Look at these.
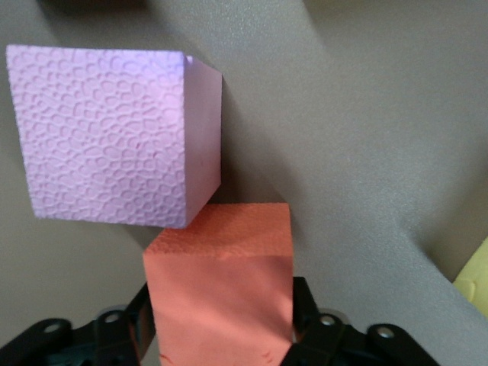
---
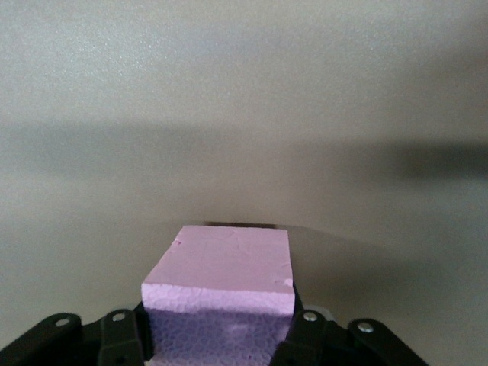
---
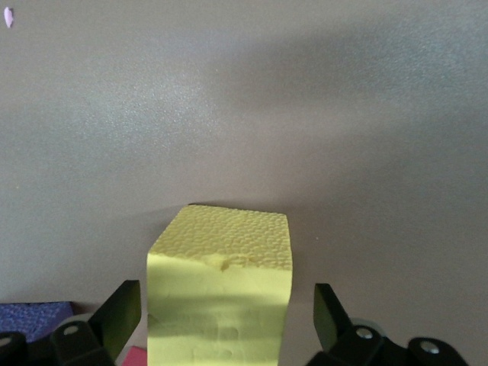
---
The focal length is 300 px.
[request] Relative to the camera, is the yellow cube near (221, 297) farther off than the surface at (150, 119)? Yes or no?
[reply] no
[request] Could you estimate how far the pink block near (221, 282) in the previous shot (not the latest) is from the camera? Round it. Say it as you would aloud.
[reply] eleven centimetres
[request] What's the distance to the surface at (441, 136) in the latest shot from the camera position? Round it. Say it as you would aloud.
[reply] fifteen centimetres
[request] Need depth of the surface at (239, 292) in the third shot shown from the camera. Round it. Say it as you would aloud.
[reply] twelve centimetres
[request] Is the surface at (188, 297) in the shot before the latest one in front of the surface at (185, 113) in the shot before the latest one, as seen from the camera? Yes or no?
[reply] yes
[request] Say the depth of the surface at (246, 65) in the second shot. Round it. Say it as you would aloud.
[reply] sixteen centimetres
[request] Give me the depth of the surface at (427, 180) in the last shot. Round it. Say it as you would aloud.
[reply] sixteen centimetres
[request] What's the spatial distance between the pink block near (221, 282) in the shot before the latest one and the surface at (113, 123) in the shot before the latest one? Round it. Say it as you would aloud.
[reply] twelve centimetres
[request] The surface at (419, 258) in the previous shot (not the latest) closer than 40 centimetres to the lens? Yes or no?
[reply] yes
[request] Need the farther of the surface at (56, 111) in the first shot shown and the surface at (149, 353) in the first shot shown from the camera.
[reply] the surface at (149, 353) in the first shot shown
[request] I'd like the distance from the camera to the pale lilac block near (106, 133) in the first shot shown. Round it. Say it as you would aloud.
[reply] ten centimetres
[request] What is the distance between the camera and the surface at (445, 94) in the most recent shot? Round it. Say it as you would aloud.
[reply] fifteen centimetres
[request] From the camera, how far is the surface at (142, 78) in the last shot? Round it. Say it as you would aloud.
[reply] fifteen centimetres
